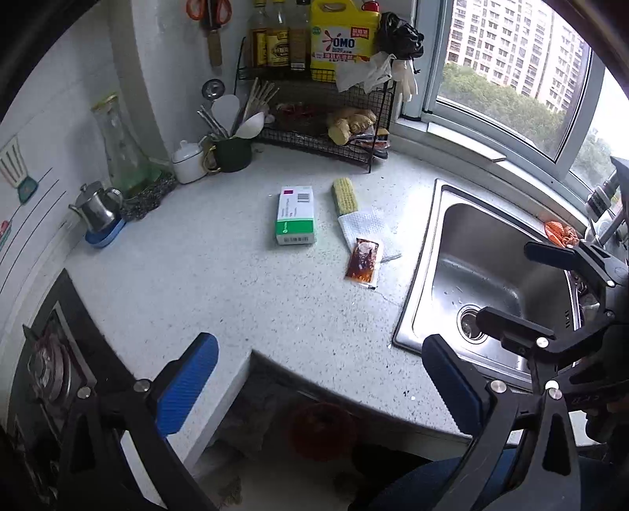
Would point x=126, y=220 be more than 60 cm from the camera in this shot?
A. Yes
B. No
B
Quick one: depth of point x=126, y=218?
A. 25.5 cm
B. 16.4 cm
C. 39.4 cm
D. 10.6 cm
C
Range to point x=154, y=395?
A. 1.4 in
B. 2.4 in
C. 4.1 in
B
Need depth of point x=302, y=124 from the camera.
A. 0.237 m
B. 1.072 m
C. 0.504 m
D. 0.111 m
C
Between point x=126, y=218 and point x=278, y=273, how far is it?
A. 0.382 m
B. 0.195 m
A
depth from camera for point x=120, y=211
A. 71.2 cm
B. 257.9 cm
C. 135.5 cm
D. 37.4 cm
D
